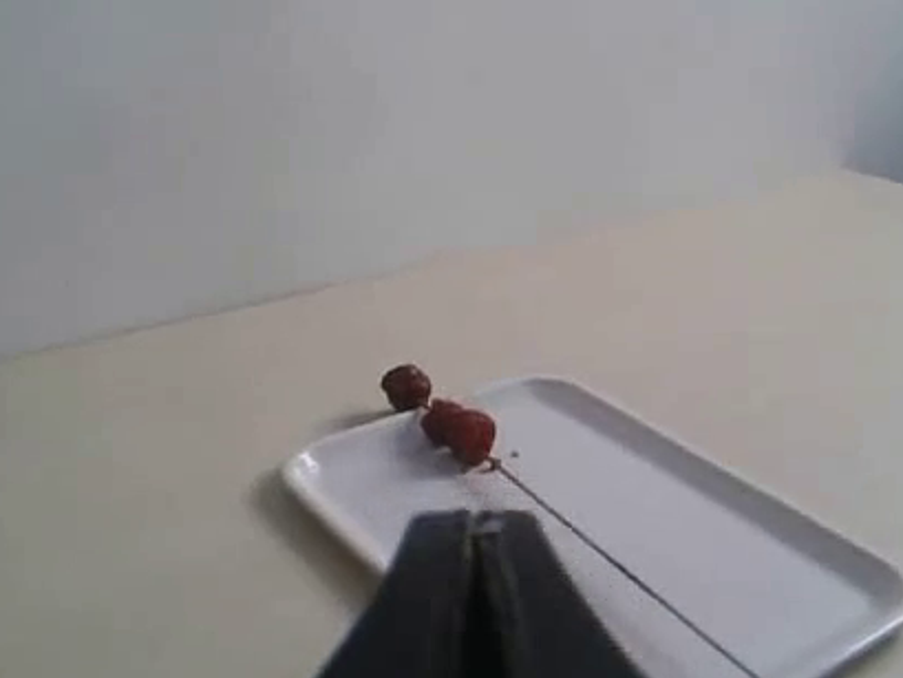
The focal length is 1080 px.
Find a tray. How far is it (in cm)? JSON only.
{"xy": [771, 599], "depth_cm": 47.3}
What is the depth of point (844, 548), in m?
0.502
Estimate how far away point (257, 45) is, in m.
0.706
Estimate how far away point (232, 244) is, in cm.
74.9
